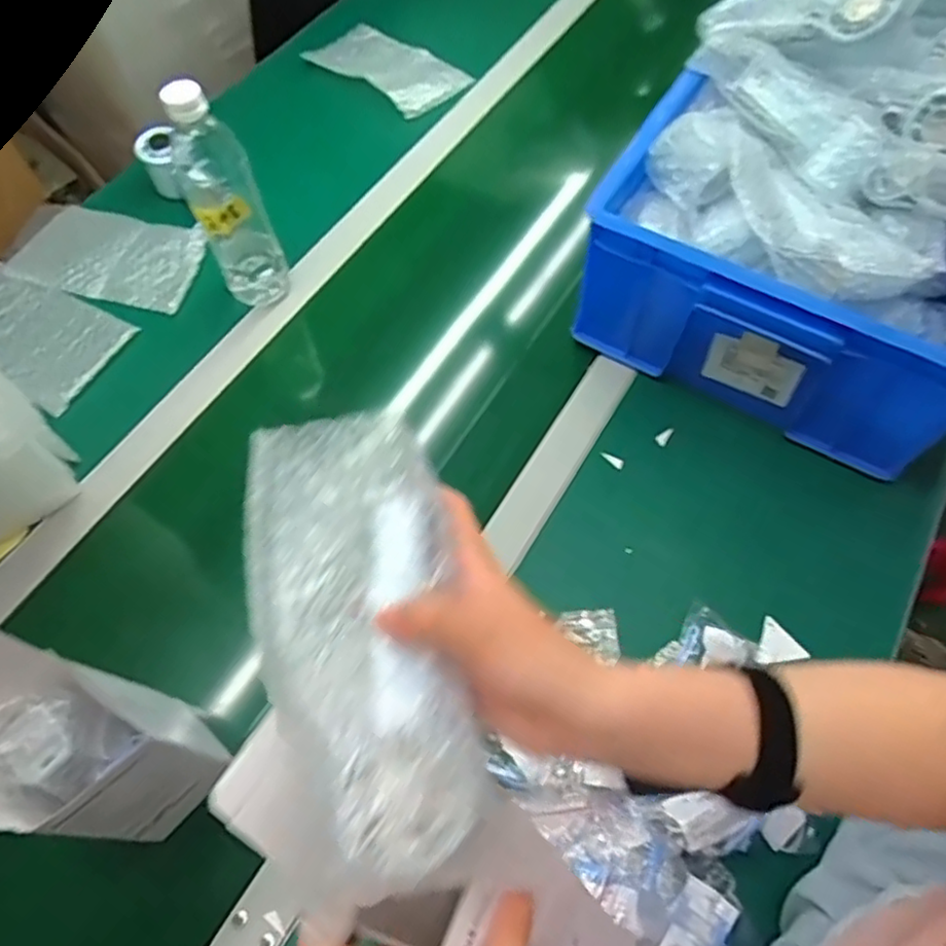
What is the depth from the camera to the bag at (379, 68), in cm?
92.0
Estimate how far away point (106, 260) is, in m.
0.752
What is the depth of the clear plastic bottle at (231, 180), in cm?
64.8
